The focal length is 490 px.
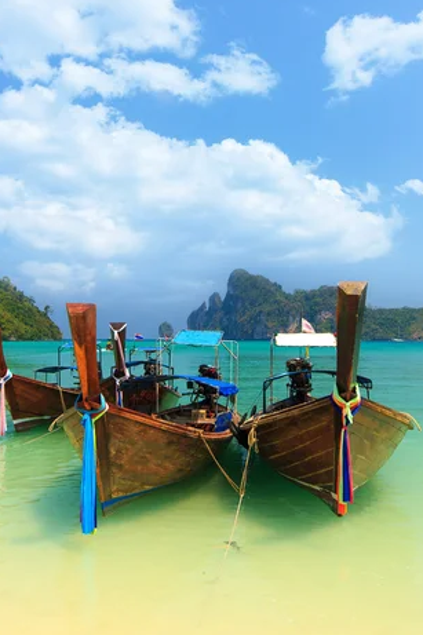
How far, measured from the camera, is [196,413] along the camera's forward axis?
11.4 metres

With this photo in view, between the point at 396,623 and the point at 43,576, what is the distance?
13.6 ft

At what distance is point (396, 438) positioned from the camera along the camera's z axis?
365 inches

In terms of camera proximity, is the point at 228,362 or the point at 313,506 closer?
the point at 313,506

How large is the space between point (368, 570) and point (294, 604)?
1392mm

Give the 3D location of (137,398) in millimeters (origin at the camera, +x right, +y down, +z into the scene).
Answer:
(-2100, 2309, 13942)

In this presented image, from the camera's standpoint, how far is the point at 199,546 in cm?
717

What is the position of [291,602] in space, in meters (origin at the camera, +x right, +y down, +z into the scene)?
(0.90, 3.23, 5.74)

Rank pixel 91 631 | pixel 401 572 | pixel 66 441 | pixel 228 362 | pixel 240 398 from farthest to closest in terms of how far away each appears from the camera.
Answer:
pixel 228 362 → pixel 240 398 → pixel 66 441 → pixel 401 572 → pixel 91 631

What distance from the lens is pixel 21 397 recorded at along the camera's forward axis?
588 inches

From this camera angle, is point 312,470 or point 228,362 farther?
point 228,362

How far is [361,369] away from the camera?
145 feet

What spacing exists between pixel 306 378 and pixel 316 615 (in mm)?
6692

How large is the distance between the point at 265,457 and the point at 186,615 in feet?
13.7

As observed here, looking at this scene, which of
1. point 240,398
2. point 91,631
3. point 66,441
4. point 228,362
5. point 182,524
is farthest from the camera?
point 228,362

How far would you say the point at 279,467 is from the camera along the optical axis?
9112 mm

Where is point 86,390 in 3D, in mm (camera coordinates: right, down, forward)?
(-1800, 1058, 7080)

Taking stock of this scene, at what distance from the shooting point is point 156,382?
11915mm

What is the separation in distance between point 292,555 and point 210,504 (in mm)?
2277

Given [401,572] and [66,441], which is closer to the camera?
[401,572]

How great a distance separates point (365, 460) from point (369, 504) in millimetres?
1107

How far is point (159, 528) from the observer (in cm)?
773

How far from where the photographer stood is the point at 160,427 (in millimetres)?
8198
